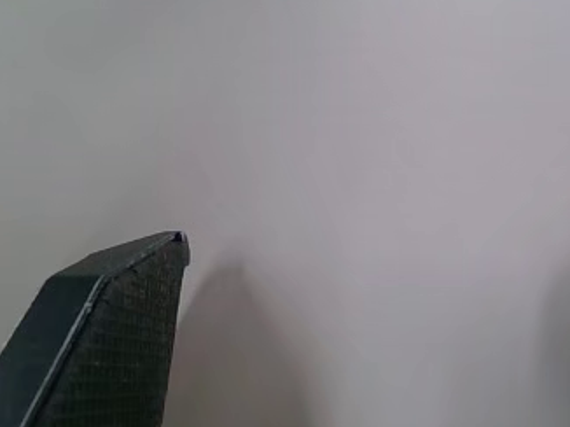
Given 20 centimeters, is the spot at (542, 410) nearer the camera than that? Yes
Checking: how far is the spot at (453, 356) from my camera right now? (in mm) About 100 millimeters
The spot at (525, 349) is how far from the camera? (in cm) About 9.9 centimeters
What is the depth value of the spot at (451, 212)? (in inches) About 4.6 inches
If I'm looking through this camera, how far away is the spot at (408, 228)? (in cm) About 11.7 centimeters
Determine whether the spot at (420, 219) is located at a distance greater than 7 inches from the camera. No
